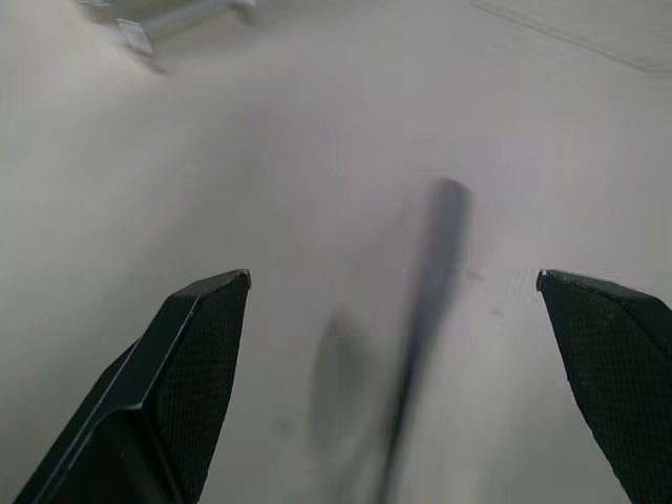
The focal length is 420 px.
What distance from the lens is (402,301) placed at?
143 millimetres

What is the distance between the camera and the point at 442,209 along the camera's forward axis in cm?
16.2

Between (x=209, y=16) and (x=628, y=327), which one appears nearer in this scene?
(x=628, y=327)

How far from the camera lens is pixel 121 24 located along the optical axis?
0.608 ft

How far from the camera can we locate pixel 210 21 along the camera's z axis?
0.213m

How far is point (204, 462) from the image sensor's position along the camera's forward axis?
0.236 feet

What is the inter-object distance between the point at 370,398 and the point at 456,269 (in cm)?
5.5

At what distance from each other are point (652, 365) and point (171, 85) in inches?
7.98

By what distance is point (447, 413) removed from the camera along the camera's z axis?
12.3cm

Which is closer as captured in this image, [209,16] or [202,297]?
[202,297]

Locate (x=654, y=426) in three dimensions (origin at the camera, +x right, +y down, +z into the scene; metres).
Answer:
(0.050, 0.027, 0.064)

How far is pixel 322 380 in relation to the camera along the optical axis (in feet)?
0.423

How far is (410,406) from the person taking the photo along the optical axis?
125mm

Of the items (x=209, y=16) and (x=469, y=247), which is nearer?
(x=469, y=247)

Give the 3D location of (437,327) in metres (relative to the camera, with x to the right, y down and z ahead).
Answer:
(0.035, 0.025, 0.138)

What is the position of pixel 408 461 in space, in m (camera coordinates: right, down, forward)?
(0.022, 0.060, 0.117)

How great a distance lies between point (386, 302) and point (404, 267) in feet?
0.051

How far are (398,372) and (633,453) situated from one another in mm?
69

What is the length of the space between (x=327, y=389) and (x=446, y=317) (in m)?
0.046

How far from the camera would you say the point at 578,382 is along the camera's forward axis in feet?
0.283

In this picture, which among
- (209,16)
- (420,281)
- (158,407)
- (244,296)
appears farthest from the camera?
(209,16)

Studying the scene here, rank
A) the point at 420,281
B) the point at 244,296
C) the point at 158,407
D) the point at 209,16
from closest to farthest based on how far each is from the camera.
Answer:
the point at 158,407 < the point at 244,296 < the point at 420,281 < the point at 209,16

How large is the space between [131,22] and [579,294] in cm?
20.9
